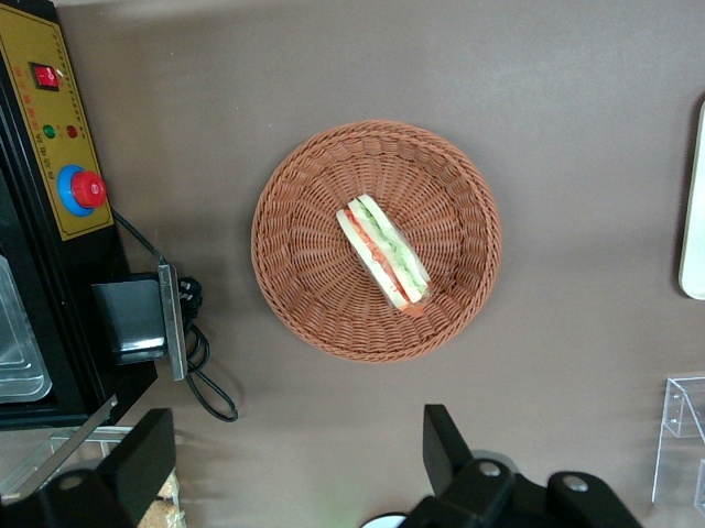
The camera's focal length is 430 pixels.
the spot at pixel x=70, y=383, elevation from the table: 14.8 cm
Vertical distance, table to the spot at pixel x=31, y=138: 11.7 cm
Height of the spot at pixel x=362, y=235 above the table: 6.9 cm
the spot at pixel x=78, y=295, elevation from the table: 11.0 cm
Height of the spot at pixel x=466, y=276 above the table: 3.4 cm
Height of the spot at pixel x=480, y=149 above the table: 0.0 cm
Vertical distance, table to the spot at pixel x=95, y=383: 12.8 cm
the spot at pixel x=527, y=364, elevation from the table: 0.0 cm
